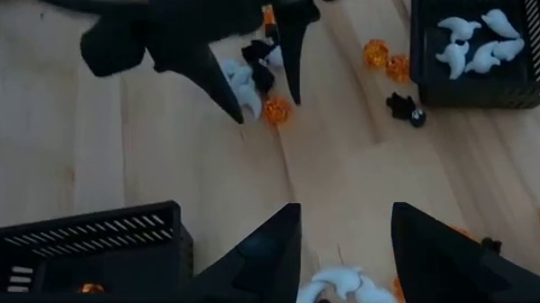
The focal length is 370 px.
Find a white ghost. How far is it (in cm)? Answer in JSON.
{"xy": [452, 56], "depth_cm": 30.4}
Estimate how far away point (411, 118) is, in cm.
29.0
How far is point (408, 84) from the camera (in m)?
0.31
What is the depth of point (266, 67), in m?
0.33
